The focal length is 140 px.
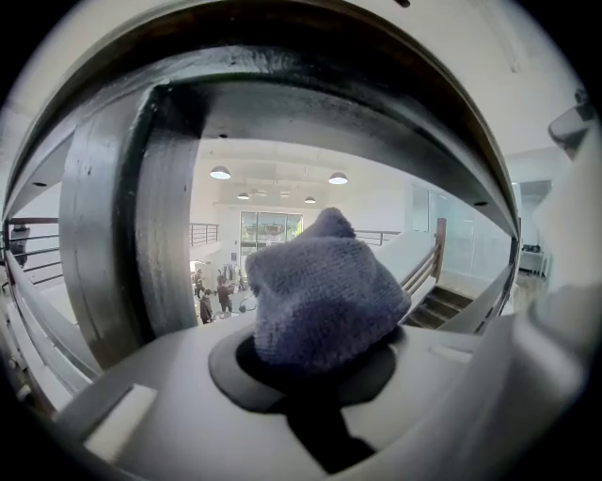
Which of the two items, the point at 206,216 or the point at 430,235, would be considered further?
the point at 206,216

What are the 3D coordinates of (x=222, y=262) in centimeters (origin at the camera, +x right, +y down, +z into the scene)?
(-312.9, 81.8, 524.1)

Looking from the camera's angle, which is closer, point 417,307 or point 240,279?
point 417,307

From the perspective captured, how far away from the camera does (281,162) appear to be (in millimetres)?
3459

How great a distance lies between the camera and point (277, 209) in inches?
218.00

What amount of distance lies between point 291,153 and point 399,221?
3.050 m

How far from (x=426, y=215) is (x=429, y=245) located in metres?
1.587

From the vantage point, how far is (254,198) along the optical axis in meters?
5.062

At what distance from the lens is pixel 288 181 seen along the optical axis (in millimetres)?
4789

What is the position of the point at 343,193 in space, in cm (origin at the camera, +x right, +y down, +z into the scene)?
(138.7, -155.8, 433.1)

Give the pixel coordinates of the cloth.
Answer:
(324, 287)

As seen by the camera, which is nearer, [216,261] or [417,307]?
[417,307]

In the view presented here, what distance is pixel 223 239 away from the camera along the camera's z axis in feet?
16.847

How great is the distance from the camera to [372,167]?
2977 millimetres

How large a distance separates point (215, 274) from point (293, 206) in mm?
4213

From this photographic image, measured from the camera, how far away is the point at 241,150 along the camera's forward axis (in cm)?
312.3

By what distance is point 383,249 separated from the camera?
1374 millimetres

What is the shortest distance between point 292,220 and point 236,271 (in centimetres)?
306.7
